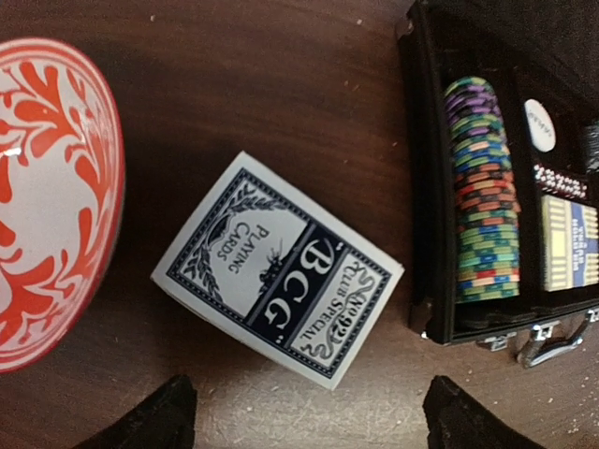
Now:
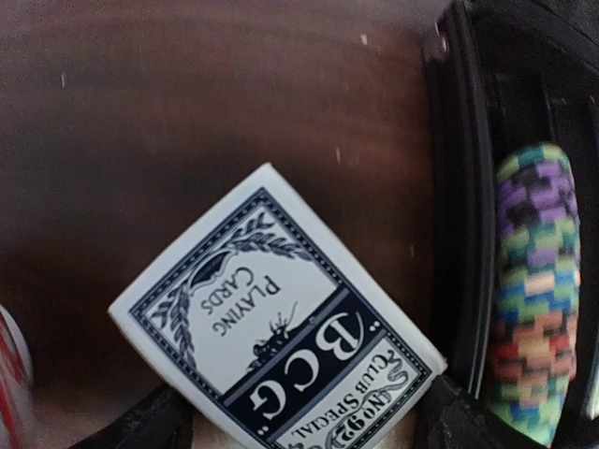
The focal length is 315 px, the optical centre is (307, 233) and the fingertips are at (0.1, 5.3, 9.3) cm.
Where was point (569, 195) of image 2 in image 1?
[494, 105]
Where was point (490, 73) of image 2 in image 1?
[441, 48]
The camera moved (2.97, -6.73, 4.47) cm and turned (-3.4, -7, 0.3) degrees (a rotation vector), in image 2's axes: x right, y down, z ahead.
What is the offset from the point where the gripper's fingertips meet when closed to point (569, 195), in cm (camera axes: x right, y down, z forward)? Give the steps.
Same point in image 1: (494, 105)
Lens distortion: too large to triangulate
Estimated depth ≈ 8.1 cm
Right of the camera ≈ 8.9 cm
Down from the camera ≈ -1.3 cm
From the fingertips = (right, down, depth) - fingertips = (8.9, -1.3, 8.1) - (0.1, 5.3, 9.3) = (8.8, -6.6, -1.2) cm
Between the fingers? no
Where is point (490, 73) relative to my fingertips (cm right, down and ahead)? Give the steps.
Same point in image 1: (441, 48)
Lens distortion: too large to triangulate
Estimated depth ≈ 11.5 cm
Right of the camera ≈ 8.4 cm
Down from the camera ≈ -7.3 cm
From the fingertips = (right, down, depth) - fingertips = (8.4, -7.3, 11.5) - (0.1, 5.3, 9.3) = (8.3, -12.6, 2.2) cm
Between the fingers? no
